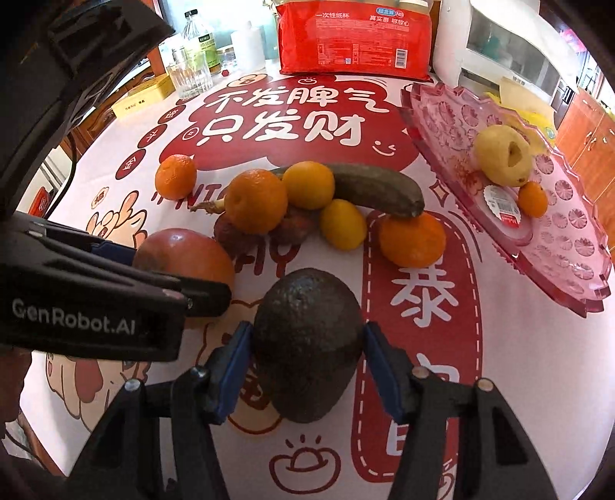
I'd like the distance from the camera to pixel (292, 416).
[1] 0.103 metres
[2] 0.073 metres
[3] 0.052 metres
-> 1
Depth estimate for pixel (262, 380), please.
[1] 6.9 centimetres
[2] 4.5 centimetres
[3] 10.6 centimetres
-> 3
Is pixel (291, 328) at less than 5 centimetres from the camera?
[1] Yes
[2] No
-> 2
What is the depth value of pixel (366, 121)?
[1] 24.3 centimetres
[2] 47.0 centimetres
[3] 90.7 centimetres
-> 1
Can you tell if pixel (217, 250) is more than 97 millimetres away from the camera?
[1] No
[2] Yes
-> 2
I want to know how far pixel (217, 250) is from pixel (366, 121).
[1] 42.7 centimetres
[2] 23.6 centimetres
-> 2
